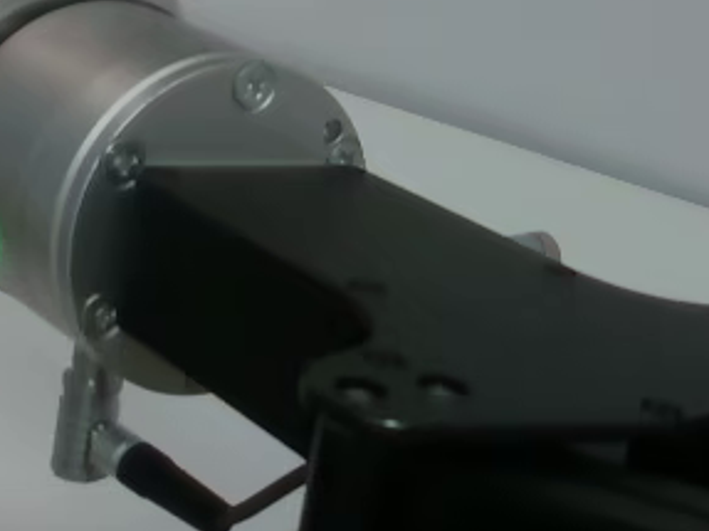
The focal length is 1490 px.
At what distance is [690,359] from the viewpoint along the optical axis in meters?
0.174

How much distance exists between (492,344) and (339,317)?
20 mm

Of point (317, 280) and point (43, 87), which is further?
point (43, 87)

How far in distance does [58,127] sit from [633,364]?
4.04 inches

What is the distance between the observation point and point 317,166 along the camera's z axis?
0.245m

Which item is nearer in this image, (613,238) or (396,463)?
(396,463)

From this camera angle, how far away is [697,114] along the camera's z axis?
2.476 ft

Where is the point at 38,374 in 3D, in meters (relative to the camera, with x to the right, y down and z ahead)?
(-0.109, 0.038, 0.531)

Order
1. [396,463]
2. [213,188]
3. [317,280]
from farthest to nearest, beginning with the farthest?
[213,188] > [317,280] > [396,463]

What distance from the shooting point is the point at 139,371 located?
23.4cm

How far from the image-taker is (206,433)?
530 millimetres

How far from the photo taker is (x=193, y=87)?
8.97 inches

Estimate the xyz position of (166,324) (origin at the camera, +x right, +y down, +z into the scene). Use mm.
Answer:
(-26, 8, 214)

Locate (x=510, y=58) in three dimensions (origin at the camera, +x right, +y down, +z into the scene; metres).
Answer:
(0.077, -0.103, 0.742)

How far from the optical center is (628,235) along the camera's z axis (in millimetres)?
729

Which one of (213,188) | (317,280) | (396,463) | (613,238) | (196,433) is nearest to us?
(396,463)

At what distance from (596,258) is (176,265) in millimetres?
512

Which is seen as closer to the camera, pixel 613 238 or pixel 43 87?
pixel 43 87

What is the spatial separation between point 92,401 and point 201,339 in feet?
0.223

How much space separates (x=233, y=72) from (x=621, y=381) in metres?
0.094

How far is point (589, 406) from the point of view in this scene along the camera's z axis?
0.507ft

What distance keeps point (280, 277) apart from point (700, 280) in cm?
56.1

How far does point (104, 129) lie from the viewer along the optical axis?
223mm
